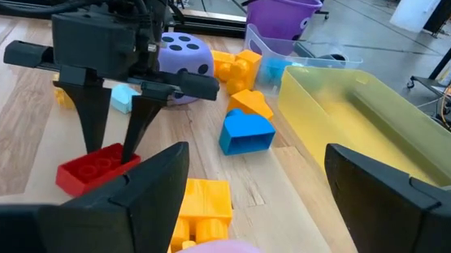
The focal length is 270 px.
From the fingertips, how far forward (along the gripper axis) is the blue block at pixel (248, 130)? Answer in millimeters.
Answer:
194
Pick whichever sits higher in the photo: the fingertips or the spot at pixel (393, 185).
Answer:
The fingertips.
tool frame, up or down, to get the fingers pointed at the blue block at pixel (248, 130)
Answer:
down
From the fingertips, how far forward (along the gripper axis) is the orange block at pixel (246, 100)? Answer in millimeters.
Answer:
261
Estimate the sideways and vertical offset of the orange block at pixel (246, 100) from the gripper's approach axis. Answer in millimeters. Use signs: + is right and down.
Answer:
7, 66
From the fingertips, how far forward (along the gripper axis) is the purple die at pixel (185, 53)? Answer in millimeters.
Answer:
247
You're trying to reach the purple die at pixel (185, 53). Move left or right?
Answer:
left
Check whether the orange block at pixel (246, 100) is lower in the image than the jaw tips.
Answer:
No.
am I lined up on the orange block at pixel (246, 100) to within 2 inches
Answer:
No.
